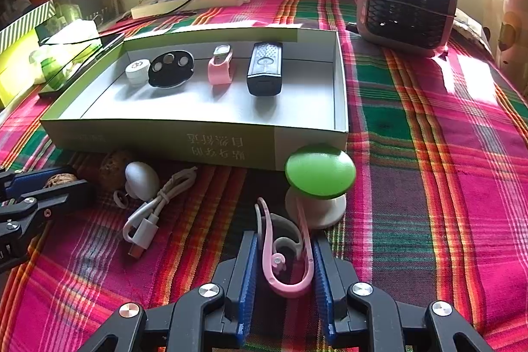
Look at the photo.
<question>If you rotated this photo by 180 degrees, would the black remote @ x=265, y=63 be the lower of the two, compared with the pink clip @ x=273, y=261?</question>
<answer>yes</answer>
<question>Using a camera frame where z increases straight out from the lens, is the z value of the black remote @ x=265, y=63 smaller than that of the pink clip @ x=273, y=261?</question>
<answer>no</answer>
<question>Applying a synthetic depth-of-field filter focused right near the lens, which would lose more detail, the pink clip @ x=273, y=261 or the black remote @ x=265, y=63?</question>
<answer>the black remote</answer>
